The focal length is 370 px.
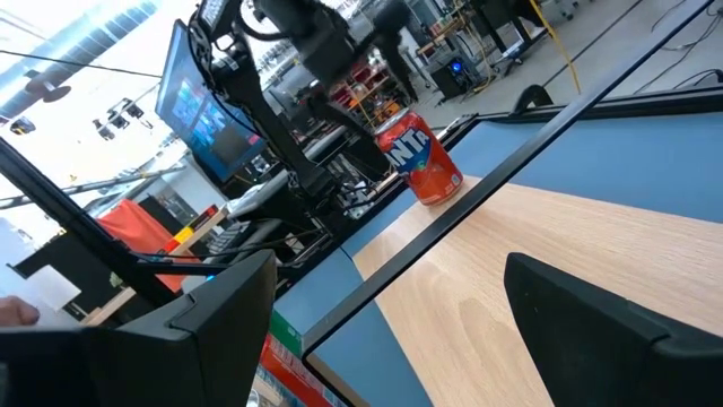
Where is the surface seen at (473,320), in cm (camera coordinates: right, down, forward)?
(7.4, 8.0, 25.2)

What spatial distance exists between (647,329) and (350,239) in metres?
0.714

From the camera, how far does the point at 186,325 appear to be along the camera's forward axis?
0.062 m

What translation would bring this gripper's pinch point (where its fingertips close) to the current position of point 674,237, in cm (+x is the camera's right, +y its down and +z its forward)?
(16.3, 0.0, 9.4)

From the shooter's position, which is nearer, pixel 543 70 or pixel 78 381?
pixel 78 381

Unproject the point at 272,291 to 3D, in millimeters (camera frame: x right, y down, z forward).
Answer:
(-24, 22, 94)

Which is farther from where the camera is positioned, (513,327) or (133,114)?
(133,114)

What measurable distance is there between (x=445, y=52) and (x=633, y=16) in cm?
167.3

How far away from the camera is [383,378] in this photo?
33.0 centimetres

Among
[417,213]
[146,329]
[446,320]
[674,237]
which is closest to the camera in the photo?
[146,329]

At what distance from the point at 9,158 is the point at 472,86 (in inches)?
159.98

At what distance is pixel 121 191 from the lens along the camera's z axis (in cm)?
364.5

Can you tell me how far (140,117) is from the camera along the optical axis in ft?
12.077

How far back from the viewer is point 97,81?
3505 mm

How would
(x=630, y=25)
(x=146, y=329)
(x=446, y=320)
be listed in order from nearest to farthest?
(x=146, y=329) → (x=446, y=320) → (x=630, y=25)

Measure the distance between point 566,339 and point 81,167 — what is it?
176.12 inches

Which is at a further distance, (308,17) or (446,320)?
(308,17)

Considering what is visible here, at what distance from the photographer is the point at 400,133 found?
44.5cm

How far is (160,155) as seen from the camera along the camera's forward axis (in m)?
3.794

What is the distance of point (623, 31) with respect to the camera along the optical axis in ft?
9.583

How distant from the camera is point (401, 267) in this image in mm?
114

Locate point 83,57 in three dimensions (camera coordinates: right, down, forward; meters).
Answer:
(-2.656, -1.383, 3.378)

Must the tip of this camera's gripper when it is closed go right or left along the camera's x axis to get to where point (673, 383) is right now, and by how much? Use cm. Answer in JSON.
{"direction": "right", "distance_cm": 3.4}

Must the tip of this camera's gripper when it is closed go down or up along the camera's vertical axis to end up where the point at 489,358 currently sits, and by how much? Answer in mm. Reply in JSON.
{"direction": "down", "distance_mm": 75}

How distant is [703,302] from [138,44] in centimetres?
450.6

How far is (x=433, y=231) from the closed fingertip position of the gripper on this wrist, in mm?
17

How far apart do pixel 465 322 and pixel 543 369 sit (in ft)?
0.588
